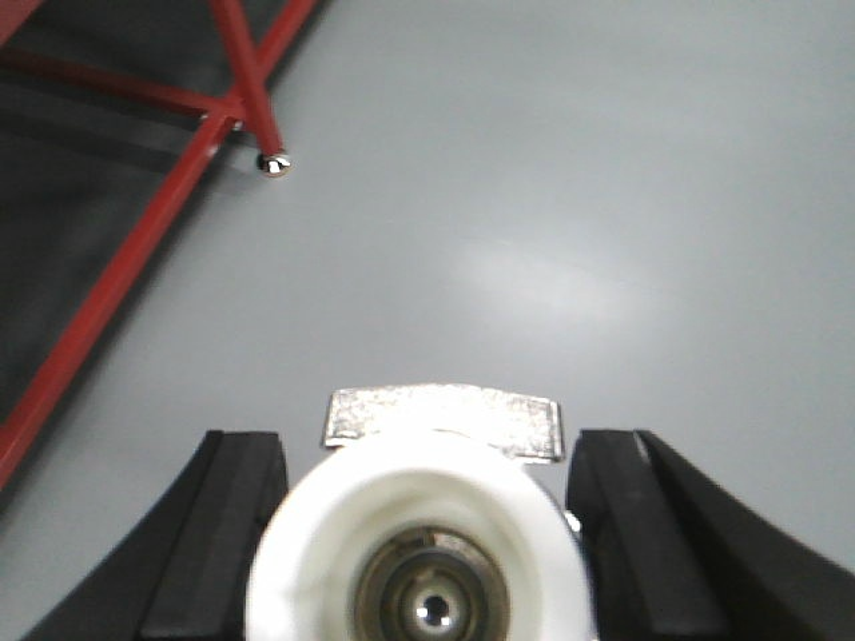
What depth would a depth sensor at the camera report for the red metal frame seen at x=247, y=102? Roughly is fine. 52 in.
